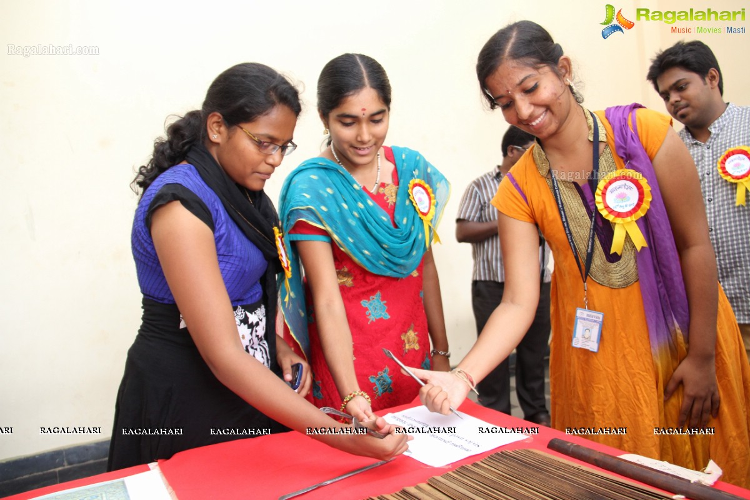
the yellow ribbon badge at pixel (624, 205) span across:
0.10 meters
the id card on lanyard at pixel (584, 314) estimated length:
0.47 meters
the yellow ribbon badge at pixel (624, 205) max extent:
0.16 meters
